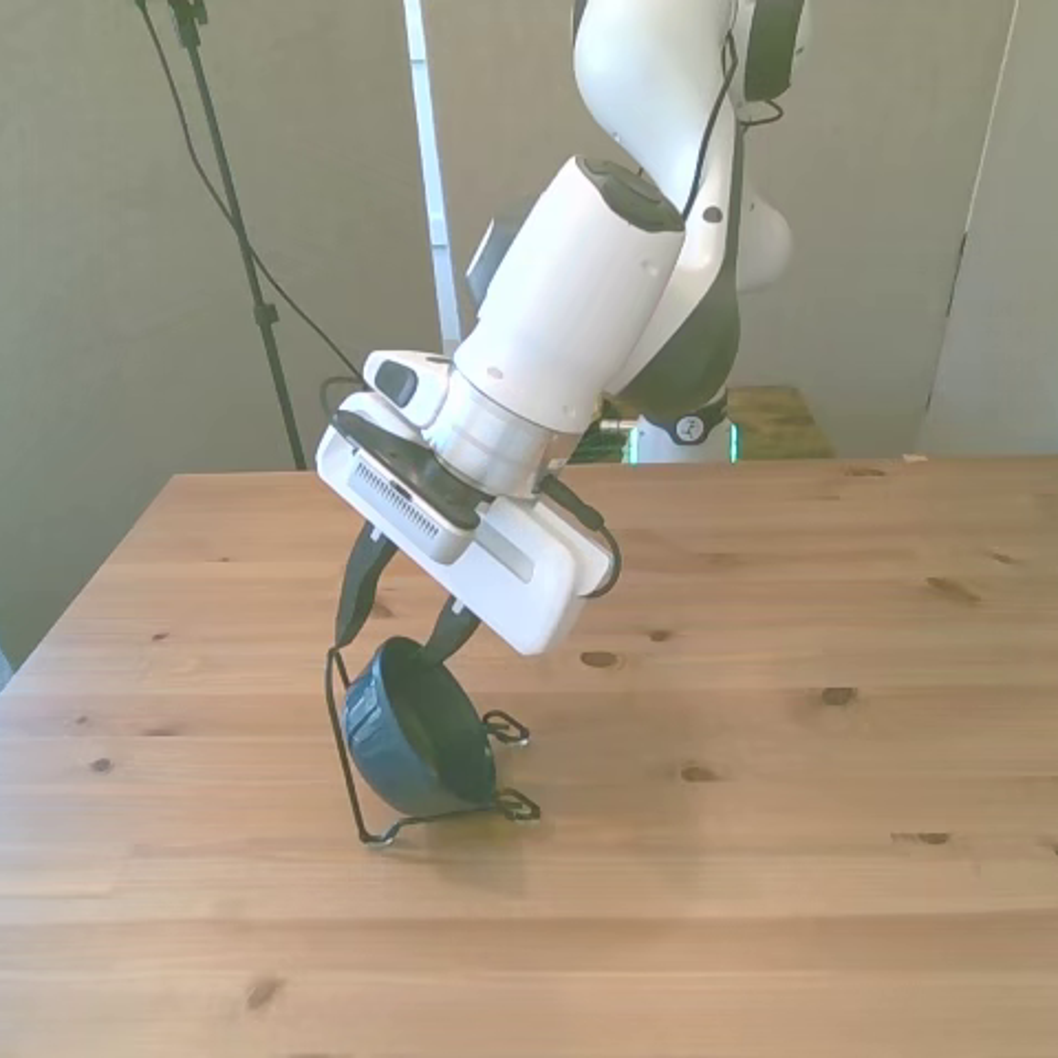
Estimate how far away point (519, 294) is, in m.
0.443
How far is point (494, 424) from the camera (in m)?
0.463
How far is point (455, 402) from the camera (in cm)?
47.2
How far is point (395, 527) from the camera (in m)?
0.534
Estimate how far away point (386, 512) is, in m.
0.535
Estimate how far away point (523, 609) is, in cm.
49.8
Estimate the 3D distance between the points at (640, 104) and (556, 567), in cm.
35.7
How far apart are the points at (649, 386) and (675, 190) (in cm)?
18.4
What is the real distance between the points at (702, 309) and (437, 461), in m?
0.190
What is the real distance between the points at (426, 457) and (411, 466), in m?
0.018
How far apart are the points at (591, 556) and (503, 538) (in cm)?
5.3
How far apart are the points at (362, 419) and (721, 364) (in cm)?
22.7
